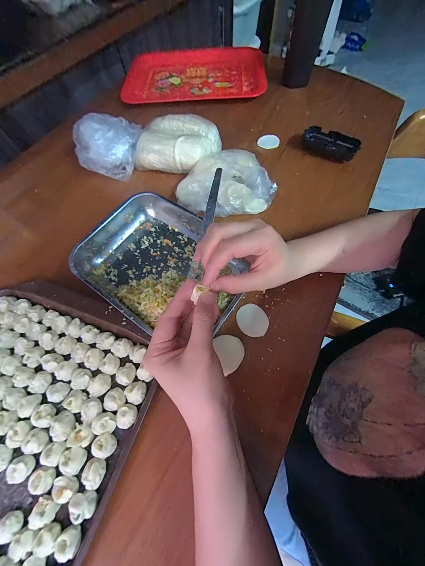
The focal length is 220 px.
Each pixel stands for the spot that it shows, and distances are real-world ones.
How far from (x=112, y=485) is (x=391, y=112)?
2.777 ft

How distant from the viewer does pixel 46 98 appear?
61.8cm

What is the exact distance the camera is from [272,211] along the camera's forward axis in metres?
0.404

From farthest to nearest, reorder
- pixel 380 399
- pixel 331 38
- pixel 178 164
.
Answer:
pixel 331 38 > pixel 178 164 > pixel 380 399

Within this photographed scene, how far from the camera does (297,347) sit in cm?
30.4

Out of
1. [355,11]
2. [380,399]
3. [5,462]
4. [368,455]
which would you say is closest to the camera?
[368,455]

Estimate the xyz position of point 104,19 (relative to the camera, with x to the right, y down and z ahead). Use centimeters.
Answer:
(-34.5, -83.9, 70.5)

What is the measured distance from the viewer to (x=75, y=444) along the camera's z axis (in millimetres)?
249

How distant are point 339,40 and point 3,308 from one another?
3.495 ft

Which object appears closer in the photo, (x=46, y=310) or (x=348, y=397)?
(x=348, y=397)

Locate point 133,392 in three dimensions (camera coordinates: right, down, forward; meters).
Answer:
(-0.096, 0.134, 0.269)

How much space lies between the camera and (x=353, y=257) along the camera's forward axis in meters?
0.303

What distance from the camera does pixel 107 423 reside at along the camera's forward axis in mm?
260

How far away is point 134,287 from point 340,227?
12.49 inches

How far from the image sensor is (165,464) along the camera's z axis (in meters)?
0.255

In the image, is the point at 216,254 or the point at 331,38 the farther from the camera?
the point at 331,38

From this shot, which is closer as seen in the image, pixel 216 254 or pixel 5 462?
pixel 216 254

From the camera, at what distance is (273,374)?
0.951 ft

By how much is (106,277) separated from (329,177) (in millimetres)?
471

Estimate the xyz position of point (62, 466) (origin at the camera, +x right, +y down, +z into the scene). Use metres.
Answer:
(-0.165, 0.202, 0.243)

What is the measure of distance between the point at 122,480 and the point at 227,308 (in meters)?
0.228

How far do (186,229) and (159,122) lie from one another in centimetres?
26.1

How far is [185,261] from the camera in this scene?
36.7 cm
